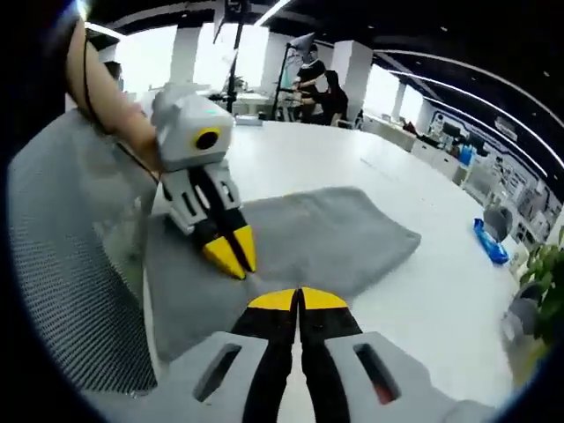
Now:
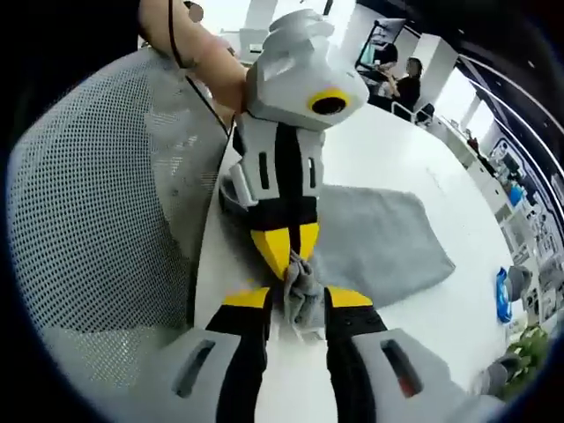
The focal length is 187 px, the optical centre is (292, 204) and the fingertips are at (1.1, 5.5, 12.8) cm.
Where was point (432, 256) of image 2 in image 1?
[388, 233]
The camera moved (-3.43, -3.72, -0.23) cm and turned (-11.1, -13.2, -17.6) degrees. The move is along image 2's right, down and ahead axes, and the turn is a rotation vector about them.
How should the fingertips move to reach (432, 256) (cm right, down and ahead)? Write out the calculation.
Same point in image 1: (388, 233)
Lens distortion: too large to triangulate
Depth ≈ 24.5 cm
Right of the camera ≈ 23.8 cm
Down from the camera ≈ 8.8 cm
Offset = (right, down, depth) - fingertips = (23.8, 8.8, 24.5) - (1.1, 5.5, 12.8) = (22.7, 3.3, 11.7) cm
Between the fingers? no
